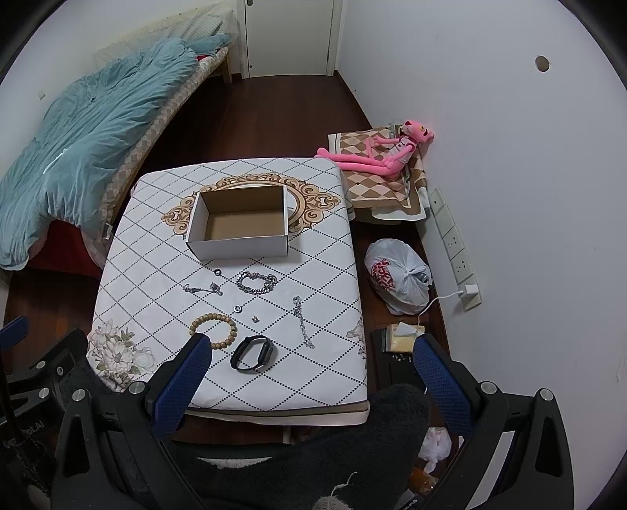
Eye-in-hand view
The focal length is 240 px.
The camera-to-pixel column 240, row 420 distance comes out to 349mm.
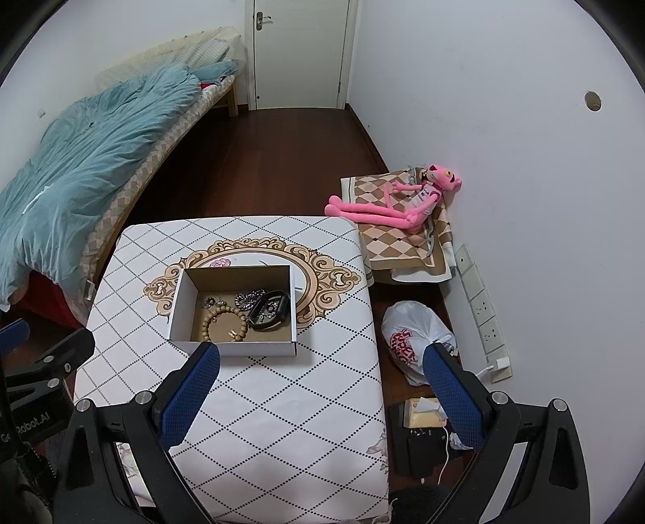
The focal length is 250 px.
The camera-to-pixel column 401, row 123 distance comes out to 1054mm.
